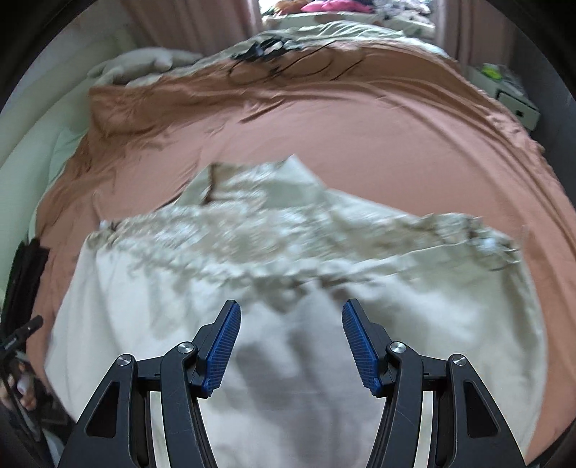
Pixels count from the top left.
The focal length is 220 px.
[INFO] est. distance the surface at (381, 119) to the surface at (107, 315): 21.8 inches
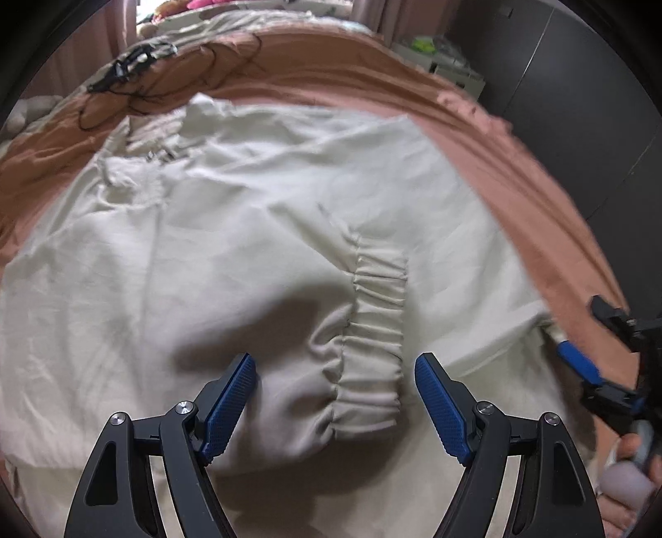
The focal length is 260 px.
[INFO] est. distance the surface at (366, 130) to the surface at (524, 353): 10.7 inches
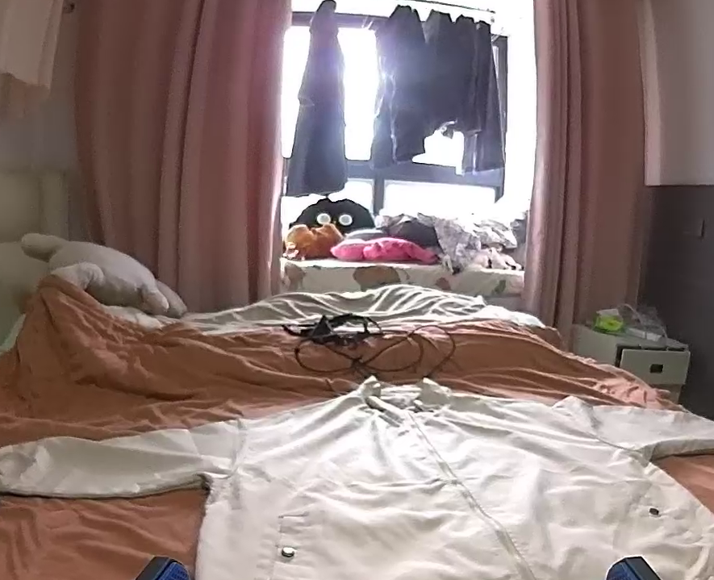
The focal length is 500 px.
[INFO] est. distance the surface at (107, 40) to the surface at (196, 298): 48.7 inches
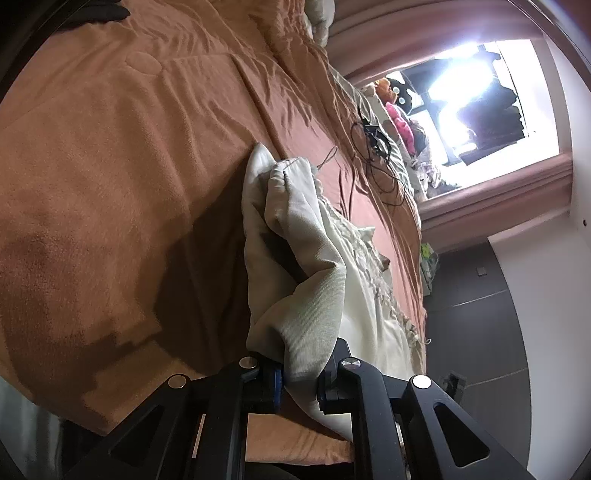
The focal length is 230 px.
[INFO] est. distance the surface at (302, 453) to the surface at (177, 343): 7.1 inches
